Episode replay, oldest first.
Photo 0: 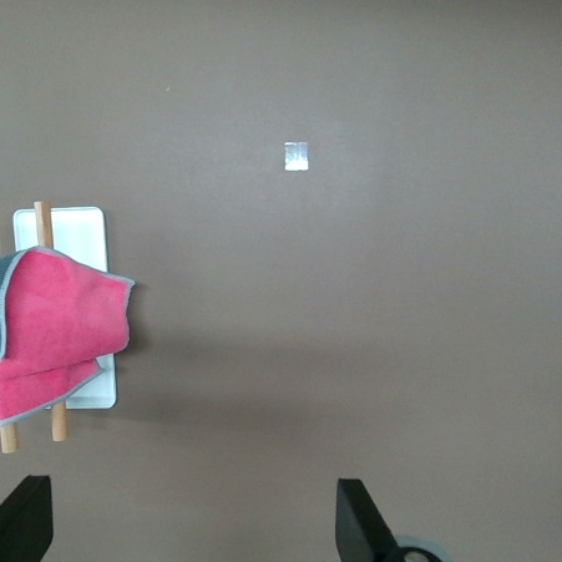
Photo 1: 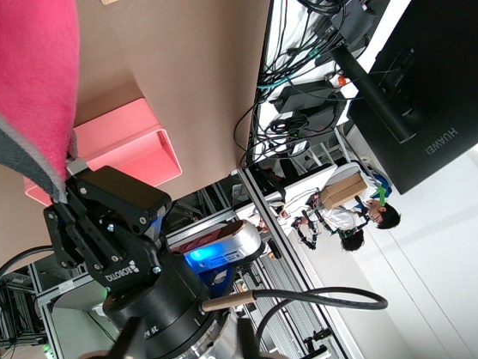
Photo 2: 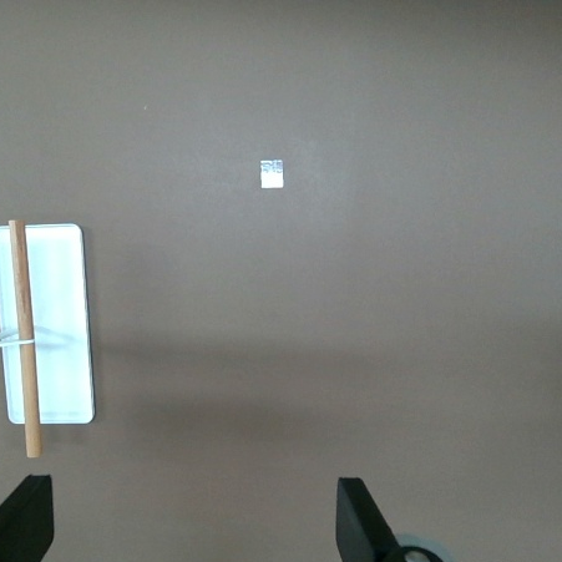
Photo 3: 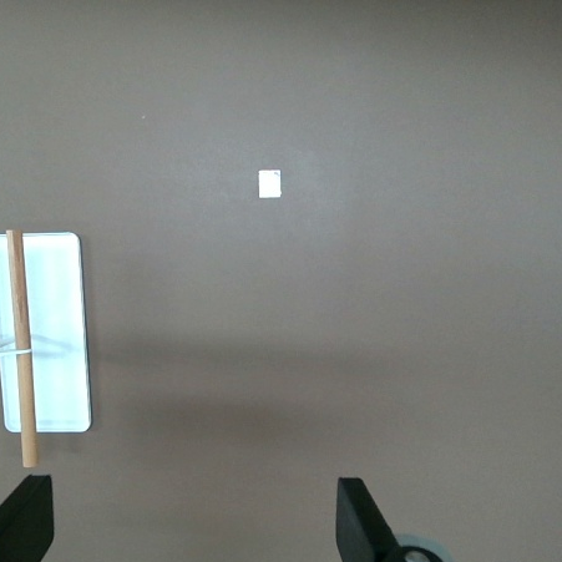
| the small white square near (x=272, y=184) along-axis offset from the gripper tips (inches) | 16 |
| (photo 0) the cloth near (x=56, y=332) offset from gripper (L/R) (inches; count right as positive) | -6 |
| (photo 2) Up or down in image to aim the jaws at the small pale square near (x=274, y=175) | up |
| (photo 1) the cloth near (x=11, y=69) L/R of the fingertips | left |
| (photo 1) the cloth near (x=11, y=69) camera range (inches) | 8 |
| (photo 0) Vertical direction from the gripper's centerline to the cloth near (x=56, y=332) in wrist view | up |
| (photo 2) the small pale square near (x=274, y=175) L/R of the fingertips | right |
